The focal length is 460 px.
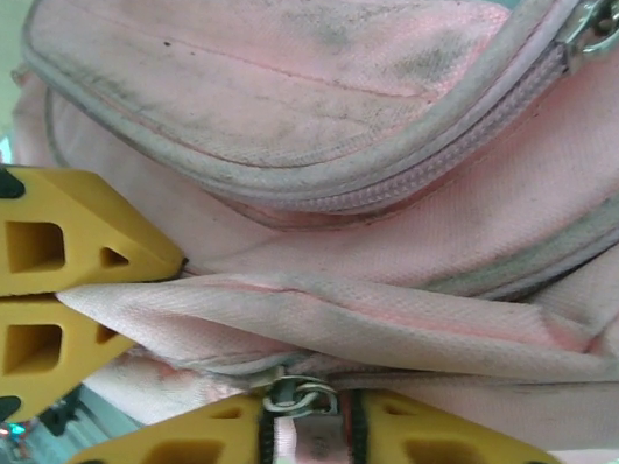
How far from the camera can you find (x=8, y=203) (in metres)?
0.089

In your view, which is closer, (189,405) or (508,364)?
(508,364)

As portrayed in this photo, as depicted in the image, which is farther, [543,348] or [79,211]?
[79,211]

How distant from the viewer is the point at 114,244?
0.321 ft

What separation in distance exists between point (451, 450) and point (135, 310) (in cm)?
6.4

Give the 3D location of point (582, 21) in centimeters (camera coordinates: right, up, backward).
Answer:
(4.5, 3.4, -7.4)

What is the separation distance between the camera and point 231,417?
0.254 feet

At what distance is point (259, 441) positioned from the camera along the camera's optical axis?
70 mm

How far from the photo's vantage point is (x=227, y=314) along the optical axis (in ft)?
0.274

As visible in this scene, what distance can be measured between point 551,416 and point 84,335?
9.2cm

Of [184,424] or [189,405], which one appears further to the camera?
[189,405]

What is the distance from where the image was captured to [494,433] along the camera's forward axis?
2.77 inches

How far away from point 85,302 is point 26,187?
0.026 m

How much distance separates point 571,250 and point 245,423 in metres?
0.063

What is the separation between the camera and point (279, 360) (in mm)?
87

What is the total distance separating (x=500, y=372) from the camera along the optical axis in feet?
0.243

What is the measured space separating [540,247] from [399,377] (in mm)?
34

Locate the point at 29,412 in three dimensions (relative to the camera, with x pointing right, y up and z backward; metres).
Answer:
(-0.056, -0.036, -0.090)

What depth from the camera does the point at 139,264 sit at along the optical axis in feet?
0.332

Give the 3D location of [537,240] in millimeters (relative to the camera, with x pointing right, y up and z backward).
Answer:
(40, -2, -79)
